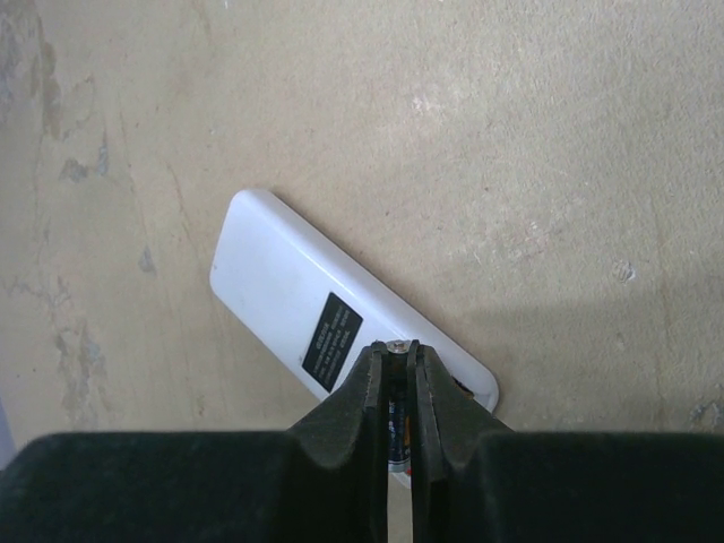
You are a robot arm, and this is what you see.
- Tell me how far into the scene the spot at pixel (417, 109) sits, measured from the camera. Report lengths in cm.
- 16.8 cm
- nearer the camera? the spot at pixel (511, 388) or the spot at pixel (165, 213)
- the spot at pixel (511, 388)
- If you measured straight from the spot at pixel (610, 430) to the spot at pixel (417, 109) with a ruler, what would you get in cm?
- 12.1 cm
